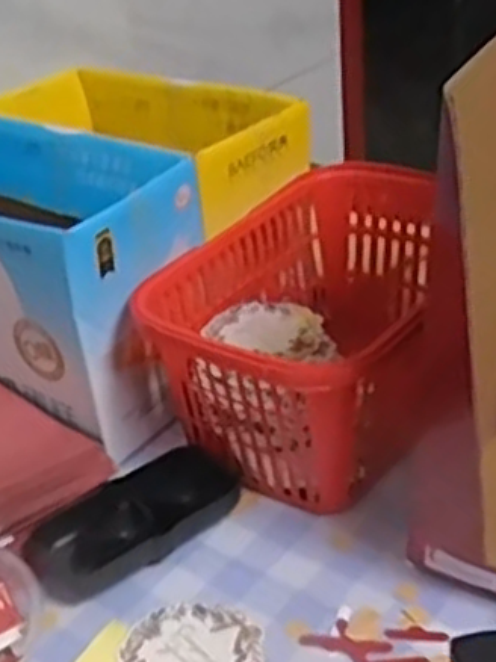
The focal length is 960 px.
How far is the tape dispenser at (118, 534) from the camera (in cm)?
51.8
